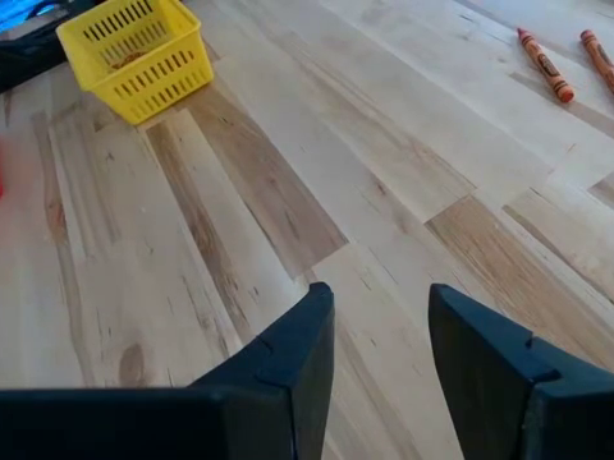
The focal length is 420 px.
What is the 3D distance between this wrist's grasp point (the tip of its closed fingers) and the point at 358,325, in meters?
0.131

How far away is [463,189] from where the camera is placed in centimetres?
26.2

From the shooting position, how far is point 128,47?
0.479 m

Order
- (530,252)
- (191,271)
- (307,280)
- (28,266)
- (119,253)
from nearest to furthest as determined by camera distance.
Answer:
(530,252)
(307,280)
(191,271)
(119,253)
(28,266)

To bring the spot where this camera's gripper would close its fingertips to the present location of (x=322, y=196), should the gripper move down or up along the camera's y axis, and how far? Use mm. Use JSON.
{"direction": "up", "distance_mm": 43}

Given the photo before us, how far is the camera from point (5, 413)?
3.7 cm

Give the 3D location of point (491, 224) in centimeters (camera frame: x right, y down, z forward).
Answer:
(11.3, -0.4, 24.3)

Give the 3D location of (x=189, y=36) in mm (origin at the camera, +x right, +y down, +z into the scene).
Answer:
(-100, -168, 369)

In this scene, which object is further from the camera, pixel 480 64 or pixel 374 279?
pixel 480 64

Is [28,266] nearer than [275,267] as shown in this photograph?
No

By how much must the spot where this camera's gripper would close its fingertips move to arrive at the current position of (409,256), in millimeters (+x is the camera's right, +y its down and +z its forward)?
(41, -3, 140)

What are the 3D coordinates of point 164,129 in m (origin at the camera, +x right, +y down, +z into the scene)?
(-0.130, -0.092, 0.396)

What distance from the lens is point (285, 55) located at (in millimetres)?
408

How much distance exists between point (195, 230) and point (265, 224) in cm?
5.5

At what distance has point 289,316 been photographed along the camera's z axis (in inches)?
3.30

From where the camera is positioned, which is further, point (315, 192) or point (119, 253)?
point (119, 253)

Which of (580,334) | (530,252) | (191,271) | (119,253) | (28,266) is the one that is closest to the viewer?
(580,334)

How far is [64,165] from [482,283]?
0.383m

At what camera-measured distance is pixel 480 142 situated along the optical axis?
11.00 inches

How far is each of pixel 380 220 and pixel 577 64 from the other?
0.651 ft

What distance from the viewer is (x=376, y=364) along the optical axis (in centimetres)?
21.8

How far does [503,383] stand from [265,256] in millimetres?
224

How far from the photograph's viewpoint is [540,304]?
0.208 meters

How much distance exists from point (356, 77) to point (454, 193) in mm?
155

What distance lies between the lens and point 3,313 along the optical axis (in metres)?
0.322

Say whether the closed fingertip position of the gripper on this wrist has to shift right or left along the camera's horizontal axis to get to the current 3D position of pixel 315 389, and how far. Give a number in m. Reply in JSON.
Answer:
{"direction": "left", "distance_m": 0.020}

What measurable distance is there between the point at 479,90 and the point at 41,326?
361mm
